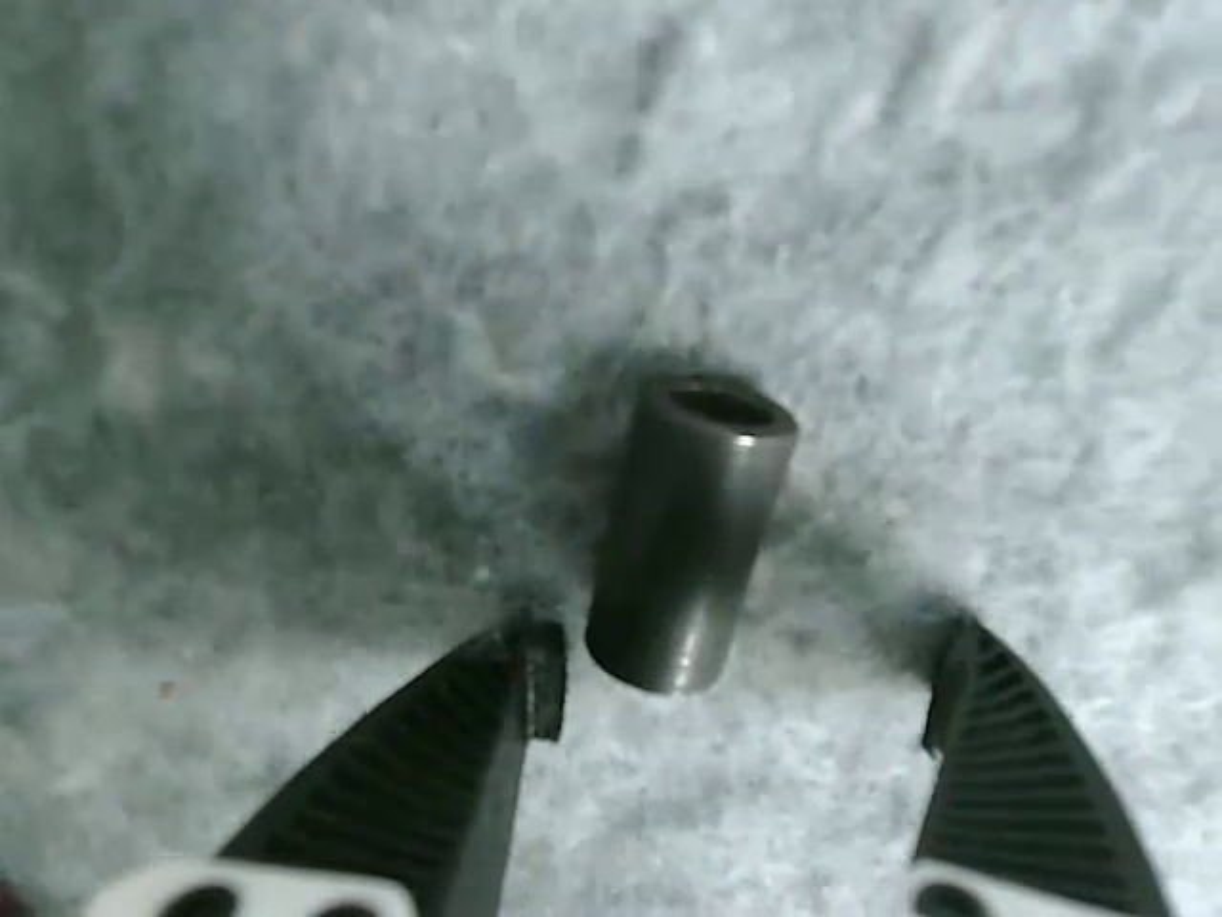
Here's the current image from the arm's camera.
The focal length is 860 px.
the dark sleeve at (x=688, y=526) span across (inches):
0.8
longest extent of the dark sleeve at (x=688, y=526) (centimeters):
4.3
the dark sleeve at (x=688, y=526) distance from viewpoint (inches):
4.1
